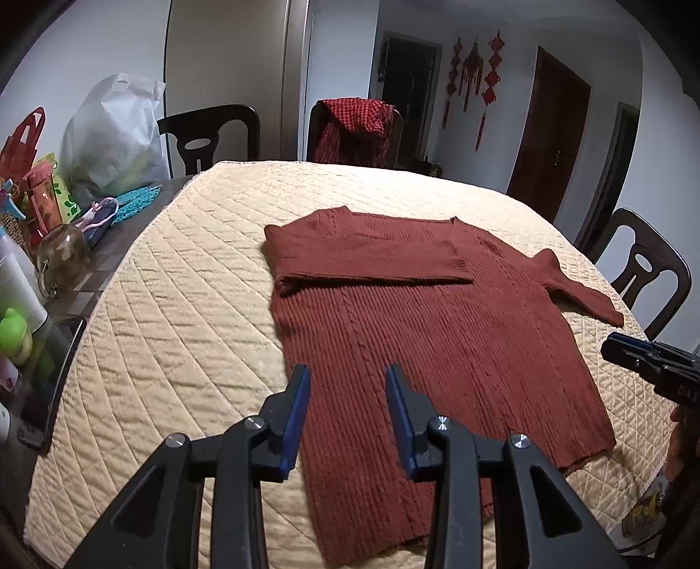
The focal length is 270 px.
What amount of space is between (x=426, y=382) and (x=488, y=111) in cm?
291.0

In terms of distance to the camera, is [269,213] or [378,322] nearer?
[378,322]

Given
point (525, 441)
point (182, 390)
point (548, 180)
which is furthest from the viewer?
point (548, 180)

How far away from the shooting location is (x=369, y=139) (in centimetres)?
92.6

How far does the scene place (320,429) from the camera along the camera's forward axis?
0.507 feet

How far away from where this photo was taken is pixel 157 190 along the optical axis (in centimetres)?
48.1

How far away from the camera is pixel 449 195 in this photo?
0.545 metres

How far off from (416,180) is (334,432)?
1.985ft

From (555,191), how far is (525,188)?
579mm

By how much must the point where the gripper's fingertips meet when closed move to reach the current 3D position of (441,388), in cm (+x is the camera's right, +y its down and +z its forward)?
(6.9, 2.9, 4.9)

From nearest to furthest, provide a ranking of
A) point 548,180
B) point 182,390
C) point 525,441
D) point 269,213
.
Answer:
1. point 525,441
2. point 182,390
3. point 269,213
4. point 548,180

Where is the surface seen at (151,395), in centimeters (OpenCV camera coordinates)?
(-14.9, 7.1, 15.6)

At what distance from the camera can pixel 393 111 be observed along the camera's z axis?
887 mm

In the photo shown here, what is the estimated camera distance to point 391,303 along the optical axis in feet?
0.816

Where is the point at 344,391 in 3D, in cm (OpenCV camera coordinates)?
(-0.1, 6.1, 17.6)

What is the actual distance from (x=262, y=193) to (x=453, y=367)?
42.7cm

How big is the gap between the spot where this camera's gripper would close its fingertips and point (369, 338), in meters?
0.082

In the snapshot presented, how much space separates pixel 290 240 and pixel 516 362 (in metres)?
0.264

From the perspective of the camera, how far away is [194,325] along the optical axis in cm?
21.4

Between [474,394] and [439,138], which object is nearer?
[474,394]

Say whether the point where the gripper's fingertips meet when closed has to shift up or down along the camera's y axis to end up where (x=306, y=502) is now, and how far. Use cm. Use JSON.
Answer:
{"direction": "down", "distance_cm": 8.2}

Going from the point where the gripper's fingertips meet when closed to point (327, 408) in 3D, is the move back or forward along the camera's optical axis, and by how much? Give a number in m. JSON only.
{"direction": "forward", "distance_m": 0.036}

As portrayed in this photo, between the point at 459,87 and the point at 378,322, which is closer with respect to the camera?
the point at 378,322

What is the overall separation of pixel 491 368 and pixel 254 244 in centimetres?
29.2

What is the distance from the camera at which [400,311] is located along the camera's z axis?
0.240 meters

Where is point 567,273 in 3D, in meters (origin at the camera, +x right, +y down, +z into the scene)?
(0.400, -0.049, 0.362)

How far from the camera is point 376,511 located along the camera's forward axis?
0.117 m
